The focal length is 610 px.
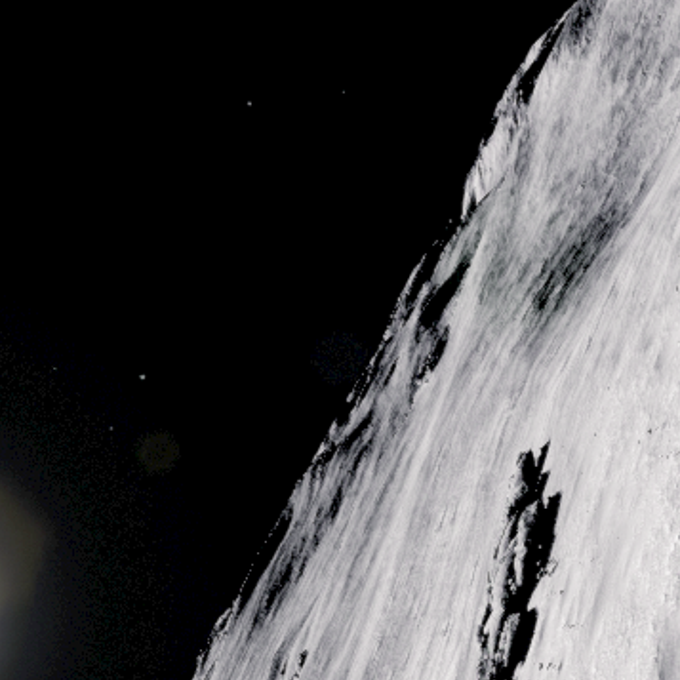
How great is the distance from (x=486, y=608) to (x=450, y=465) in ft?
96.9

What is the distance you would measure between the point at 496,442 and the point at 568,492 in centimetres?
1993

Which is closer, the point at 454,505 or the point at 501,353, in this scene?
the point at 454,505

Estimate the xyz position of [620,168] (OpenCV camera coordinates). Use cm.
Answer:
(2051, -1234, 5248)

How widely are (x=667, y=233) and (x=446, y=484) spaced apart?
96.2 ft

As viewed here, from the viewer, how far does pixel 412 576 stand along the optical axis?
39306mm

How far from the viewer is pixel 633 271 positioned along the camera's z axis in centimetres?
1663

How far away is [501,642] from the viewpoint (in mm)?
11109

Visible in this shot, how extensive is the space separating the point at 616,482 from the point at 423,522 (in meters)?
36.9

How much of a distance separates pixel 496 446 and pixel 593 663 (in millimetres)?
24729

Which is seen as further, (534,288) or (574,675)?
(534,288)

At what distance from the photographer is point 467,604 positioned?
24070 mm

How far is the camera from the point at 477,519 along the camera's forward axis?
28.0 m

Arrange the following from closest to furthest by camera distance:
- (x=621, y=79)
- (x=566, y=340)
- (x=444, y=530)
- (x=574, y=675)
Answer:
(x=574, y=675)
(x=566, y=340)
(x=444, y=530)
(x=621, y=79)

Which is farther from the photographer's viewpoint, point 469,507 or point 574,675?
point 469,507

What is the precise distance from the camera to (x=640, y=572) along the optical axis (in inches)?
230

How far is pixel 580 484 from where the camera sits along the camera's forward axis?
10.6 m

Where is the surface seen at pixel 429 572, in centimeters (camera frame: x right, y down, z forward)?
(496, 1346, 3475)

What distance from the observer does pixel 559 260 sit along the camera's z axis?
52.5 metres

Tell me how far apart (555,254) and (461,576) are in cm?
3725

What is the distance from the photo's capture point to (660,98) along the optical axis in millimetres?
53799

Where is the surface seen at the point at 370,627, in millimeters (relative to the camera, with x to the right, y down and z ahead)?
(2412, 23803, 48577)

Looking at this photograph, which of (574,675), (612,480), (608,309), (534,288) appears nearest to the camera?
(574,675)
